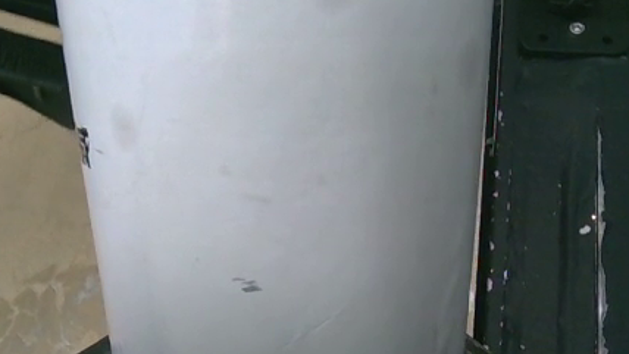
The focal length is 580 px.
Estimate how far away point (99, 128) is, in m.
0.073
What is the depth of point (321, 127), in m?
0.066
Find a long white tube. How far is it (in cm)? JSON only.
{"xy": [278, 35], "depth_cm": 6.2}
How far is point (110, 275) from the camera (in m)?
0.082
